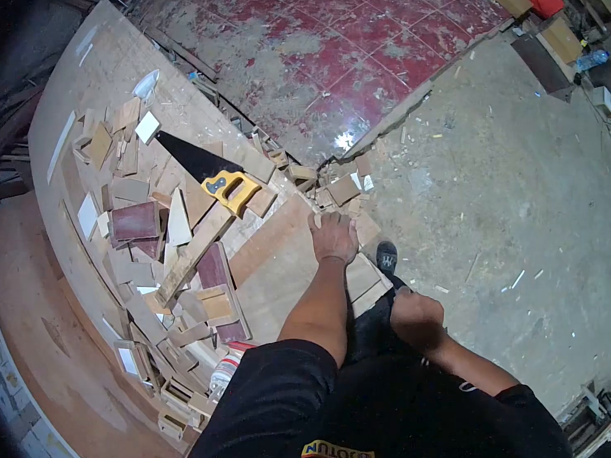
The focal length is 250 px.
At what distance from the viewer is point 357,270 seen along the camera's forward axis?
0.607 m

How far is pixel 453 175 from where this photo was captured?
119.7 centimetres

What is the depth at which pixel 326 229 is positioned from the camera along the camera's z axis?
0.580 meters

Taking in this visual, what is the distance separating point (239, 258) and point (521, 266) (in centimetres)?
168.6

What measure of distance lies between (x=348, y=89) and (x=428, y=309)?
111.3 centimetres

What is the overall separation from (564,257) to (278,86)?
226.5 centimetres

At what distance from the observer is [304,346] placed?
0.869 ft

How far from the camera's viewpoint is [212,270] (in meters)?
0.663

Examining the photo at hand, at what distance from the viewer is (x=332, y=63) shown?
1101mm

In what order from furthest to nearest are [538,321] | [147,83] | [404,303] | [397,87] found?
[538,321] > [397,87] > [147,83] > [404,303]

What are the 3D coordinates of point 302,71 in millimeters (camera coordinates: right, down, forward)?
(-52, -814, 1136)

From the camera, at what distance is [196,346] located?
72.5cm

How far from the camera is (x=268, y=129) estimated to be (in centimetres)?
123.3

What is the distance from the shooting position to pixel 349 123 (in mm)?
1137

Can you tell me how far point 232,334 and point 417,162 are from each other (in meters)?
1.173

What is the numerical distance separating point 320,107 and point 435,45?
73.0cm

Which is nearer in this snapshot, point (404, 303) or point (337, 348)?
point (337, 348)

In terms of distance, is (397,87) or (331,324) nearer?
(331,324)

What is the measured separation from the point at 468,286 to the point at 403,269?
459 millimetres

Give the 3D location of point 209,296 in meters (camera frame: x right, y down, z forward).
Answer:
(-0.260, 0.172, 0.624)

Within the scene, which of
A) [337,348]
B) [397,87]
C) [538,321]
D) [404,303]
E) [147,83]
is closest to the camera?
[337,348]

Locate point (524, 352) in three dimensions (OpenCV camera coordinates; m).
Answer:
(1.717, 1.000, 1.276)

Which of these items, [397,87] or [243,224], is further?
[397,87]
